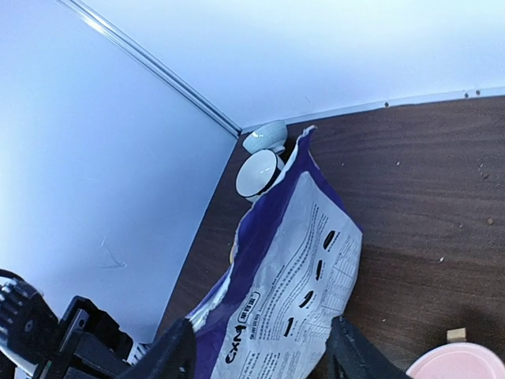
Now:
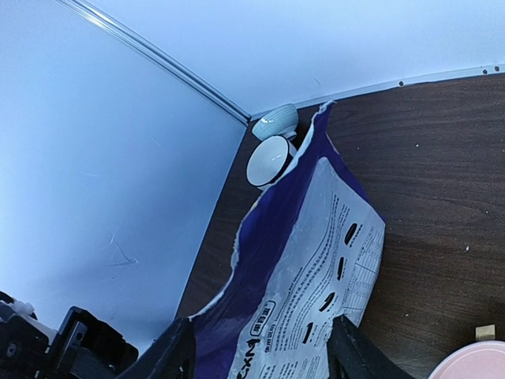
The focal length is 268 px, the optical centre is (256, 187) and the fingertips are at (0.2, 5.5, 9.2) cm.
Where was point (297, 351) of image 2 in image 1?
[279, 343]
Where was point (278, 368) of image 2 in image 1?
[262, 356]
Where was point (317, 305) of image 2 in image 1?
[297, 302]
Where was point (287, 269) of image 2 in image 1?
[271, 266]
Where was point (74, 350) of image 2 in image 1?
[78, 334]
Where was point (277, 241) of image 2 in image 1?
[264, 240]
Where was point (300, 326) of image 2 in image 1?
[281, 319]
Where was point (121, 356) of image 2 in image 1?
[118, 344]
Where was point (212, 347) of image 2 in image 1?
[206, 329]
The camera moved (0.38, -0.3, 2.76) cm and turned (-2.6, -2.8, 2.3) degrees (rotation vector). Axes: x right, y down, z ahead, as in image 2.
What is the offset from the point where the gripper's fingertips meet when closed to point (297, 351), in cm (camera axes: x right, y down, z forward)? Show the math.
Match in image 1: (279, 343)
Lens distortion: too large to triangulate
Estimated depth ≈ 16.8 cm
Right of the camera ≈ 2.9 cm
Down from the camera ≈ 11.9 cm
Offset = (right, down, depth) − fingertips = (2.9, 11.9, 16.8) − (0.2, 5.5, 9.2) = (2.7, 6.4, 7.6) cm
If I closed now, would that point be between the fingertips? no
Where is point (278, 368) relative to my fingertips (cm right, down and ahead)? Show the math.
Match in image 1: (262, 356)
Lens distortion: too large to triangulate
Estimated depth ≈ 15.5 cm
Right of the camera ≈ 1.5 cm
Down from the camera ≈ 12.4 cm
Offset = (right, down, depth) − fingertips = (1.5, 12.4, 15.5) − (0.2, 5.5, 9.2) = (1.3, 6.9, 6.3) cm
If I closed now, would that point be between the fingertips? no
